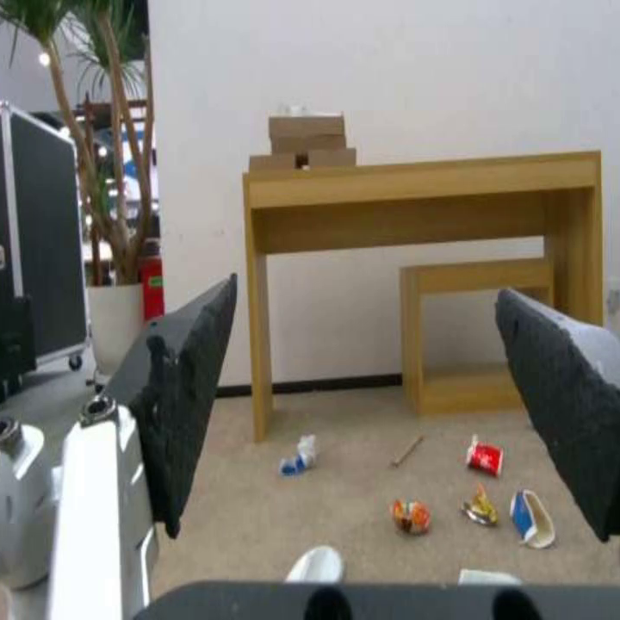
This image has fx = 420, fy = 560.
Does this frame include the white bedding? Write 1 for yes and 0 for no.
0
Can you see an orange wad? Write 1 for yes and 0 for no.
1
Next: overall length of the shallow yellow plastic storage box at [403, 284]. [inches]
Shallow yellow plastic storage box not found
